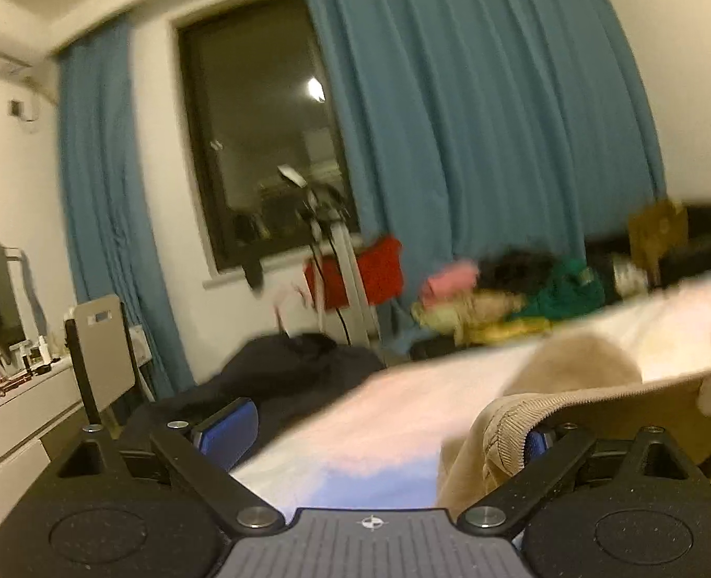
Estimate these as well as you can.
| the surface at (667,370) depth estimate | 0.39 m |
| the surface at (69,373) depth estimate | 0.98 m |
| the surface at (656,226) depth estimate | 1.24 m |
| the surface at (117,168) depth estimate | 1.49 m |
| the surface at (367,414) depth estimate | 0.52 m |
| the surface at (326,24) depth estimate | 1.40 m |
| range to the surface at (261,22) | 1.58 m |
